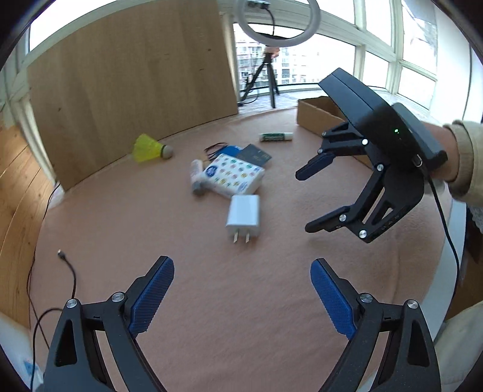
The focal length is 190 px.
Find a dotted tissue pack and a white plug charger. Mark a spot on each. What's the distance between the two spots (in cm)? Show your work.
Dotted tissue pack: pixel (234, 176), depth ≈ 24.4 cm
White plug charger: pixel (244, 216), depth ≈ 20.6 cm
Offset across the image ≈ 5.2 cm
Depth offset = 24.4 - 20.6 = 3.8 cm
Total distance = √(offset across the image² + depth offset²) = √(5.2² + 3.8²) = 6.4 cm
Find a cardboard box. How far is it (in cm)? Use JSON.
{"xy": [317, 116], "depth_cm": 34.3}
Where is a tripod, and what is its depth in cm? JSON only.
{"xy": [271, 75], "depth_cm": 48.2}
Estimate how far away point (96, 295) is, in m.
0.162
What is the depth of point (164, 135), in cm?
42.3
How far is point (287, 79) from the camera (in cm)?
66.8
